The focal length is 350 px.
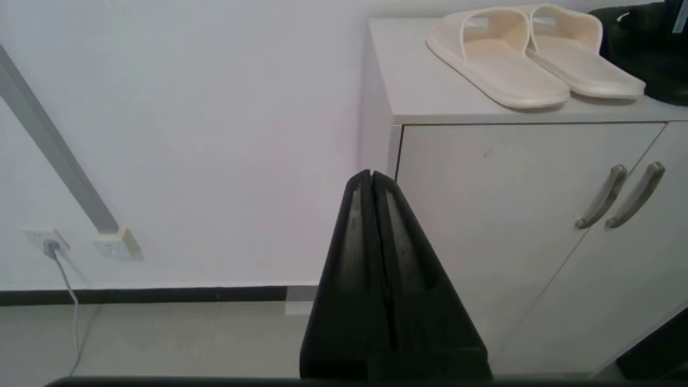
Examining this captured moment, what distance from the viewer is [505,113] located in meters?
0.277

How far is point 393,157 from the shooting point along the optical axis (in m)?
0.292

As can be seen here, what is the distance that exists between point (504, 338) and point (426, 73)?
0.447 metres

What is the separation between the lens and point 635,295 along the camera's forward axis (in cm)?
47.8

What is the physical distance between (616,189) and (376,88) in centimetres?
24.9

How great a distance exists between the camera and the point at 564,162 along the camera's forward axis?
0.318 m

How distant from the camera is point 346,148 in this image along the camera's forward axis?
1.901 ft

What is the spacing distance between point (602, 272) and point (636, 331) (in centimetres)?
21.9

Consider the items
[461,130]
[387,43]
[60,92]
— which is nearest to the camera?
[461,130]

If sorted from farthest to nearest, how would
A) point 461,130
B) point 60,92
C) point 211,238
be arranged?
point 211,238 > point 60,92 > point 461,130

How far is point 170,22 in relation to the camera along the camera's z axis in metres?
0.453

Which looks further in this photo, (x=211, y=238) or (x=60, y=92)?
(x=211, y=238)

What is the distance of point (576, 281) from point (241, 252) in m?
0.594

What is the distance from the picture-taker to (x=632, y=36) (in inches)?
13.25

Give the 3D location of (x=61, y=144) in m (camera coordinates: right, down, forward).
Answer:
(-0.448, -0.083, 0.552)

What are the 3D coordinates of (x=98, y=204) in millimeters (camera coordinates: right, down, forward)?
(-445, 15, 631)

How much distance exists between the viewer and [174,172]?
600mm

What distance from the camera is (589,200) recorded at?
353 millimetres

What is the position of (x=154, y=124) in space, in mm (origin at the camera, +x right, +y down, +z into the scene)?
(-293, -113, 542)

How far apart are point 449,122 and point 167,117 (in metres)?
0.443

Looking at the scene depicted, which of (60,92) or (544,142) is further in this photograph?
(60,92)

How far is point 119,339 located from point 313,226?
0.527 metres

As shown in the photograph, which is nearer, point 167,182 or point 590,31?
point 590,31
